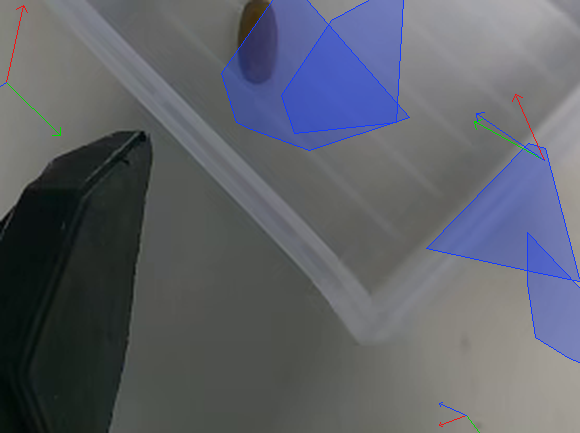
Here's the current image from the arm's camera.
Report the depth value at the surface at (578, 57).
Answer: approximately 184 mm
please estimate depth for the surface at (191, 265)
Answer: approximately 177 mm
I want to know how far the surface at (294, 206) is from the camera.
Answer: approximately 179 mm
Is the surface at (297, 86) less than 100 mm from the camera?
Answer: no
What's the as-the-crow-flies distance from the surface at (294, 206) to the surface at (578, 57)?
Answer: approximately 74 mm
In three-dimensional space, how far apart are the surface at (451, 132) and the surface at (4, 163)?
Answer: approximately 99 mm
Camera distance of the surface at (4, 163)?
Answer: approximately 184 mm
